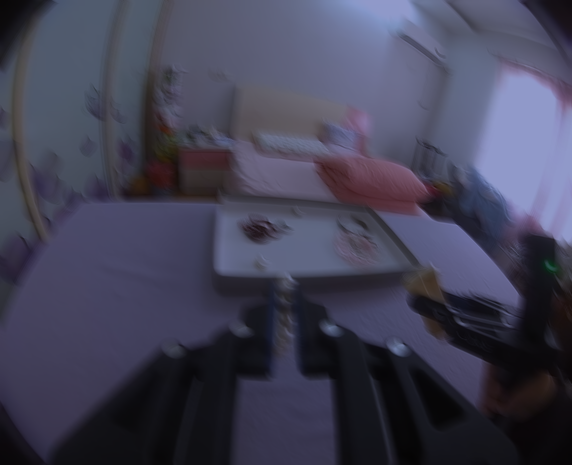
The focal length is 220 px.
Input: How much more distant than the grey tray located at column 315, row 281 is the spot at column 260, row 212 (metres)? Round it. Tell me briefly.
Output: Looks like 0.14 m.
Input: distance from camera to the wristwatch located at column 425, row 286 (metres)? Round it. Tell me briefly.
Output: 0.18 m.
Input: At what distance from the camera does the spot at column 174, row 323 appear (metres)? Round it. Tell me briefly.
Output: Depth: 0.20 m.
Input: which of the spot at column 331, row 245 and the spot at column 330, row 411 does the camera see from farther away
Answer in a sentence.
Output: It's the spot at column 331, row 245.
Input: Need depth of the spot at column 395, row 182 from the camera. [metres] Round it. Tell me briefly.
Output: Roughly 1.24 m from the viewpoint.
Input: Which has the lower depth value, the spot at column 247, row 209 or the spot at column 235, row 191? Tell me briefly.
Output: Should be the spot at column 247, row 209.
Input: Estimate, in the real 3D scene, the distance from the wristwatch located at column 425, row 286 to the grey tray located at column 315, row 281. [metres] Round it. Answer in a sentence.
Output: That's roughly 0.14 m.
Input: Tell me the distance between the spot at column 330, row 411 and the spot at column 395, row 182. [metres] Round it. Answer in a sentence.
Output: They're about 1.36 m apart.
